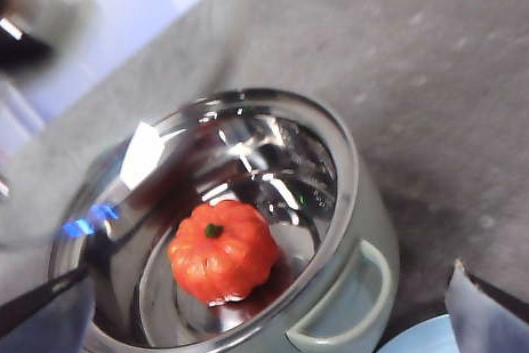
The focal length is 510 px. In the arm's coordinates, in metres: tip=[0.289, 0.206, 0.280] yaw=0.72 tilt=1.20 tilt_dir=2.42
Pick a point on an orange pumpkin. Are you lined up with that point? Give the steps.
Orange pumpkin: at (222, 249)
Spot straight below the gripper: below the image
Error right in the image ≈ -0.087 m
Error up in the image ≈ 0.154 m
Image right, in the arm's axes = (cos(yaw), sin(yaw)) = (cos(0.72), sin(0.72)) = (0.752, 0.659)
Image up, in the arm's axes = (-sin(yaw), cos(yaw)) = (-0.659, 0.752)
Move = error right · image right + error up · image up = -0.087 · (0.752, 0.659) + 0.154 · (-0.659, 0.752) = (-0.167, 0.058) m
New position = tip + move = (0.289, 0.206) + (-0.167, 0.058) = (0.122, 0.264) m
Distance to move = √((-0.167)² + 0.058²) = 0.177 m
Lined up (within 0.02 m)? 0.177 ≥ 0.02, so no
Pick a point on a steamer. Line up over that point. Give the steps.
Steamer: at (353, 283)
Spot straight below the gripper: below the image
Error right in the image ≈ 0.003 m
Error up in the image ≈ 0.099 m
Image right, in the arm's axes = (cos(yaw), sin(yaw)) = (cos(0.72), sin(0.72)) = (0.752, 0.659)
Image up, in the arm's axes = (-sin(yaw), cos(yaw)) = (-0.659, 0.752)
Move = error right · image right + error up · image up = 0.003 · (0.752, 0.659) + 0.099 · (-0.659, 0.752) = (-0.063, 0.076) m
New position = tip + move = (0.289, 0.206) + (-0.063, 0.076) = (0.226, 0.282) m
Distance to move = √((-0.063)² + 0.076²) = 0.099 m
Lined up to begin with (within 0.02 m)? 0.099 ≥ 0.02, so no
